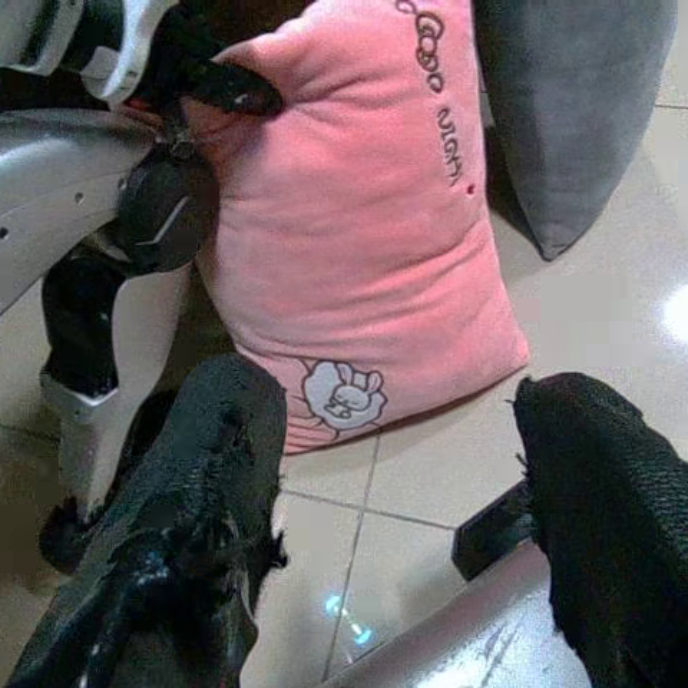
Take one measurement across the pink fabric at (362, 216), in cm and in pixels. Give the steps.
Real span ≈ 22.4 cm
Edges: (211, 242), (485, 196)
Apparent span = sqrt((485 - 211)^2 + (242 - 196)^2) = 278 px
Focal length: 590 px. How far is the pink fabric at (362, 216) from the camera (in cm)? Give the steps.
Depth = focal length * real span / apparent span = 590 * 22.4 / 278 = 47.5 cm
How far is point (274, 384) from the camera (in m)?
0.098
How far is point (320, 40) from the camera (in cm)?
35.7
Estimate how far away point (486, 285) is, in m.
0.515
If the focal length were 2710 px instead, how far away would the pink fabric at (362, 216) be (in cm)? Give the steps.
Depth = focal length * real span / apparent span = 2710 * 22.4 / 278 = 218.4 cm
